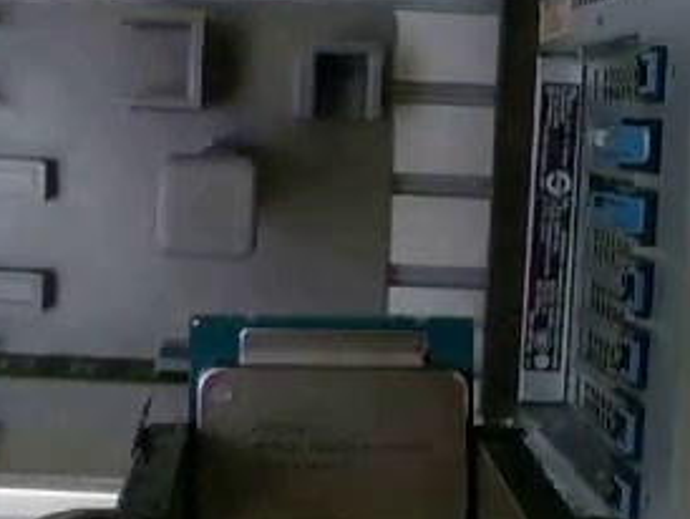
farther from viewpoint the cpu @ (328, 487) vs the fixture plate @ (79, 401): the fixture plate
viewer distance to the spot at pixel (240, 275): 425 millimeters
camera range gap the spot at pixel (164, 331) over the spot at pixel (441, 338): 253 millimeters
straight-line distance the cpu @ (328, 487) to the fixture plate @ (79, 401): 288 millimeters
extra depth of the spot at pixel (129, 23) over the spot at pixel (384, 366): 225 millimeters
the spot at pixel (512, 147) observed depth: 416 millimeters
